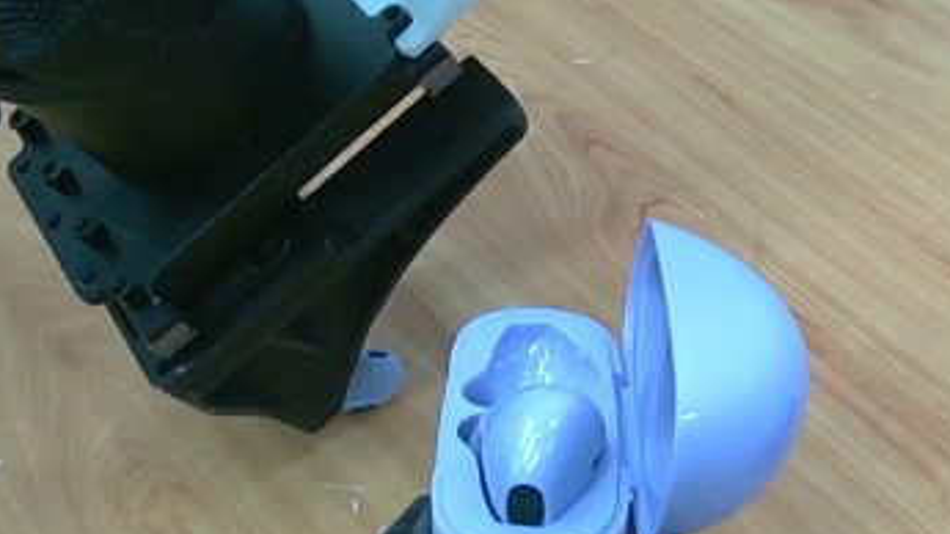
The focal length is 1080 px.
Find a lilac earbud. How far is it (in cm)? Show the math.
Position in the image: (538, 441)
Edge pixels: (482, 471), (606, 435)
Span in the image = √((606 − 482)² + (471 − 435)²) = 129 px
Physical span ≈ 1.4 cm
Depth = focal length × physical span ÷ span in the image = 1080 × 1.4 ÷ 129 = 11.7 cm
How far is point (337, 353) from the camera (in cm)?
28.1
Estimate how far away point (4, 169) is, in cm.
37.3
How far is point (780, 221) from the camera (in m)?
0.397
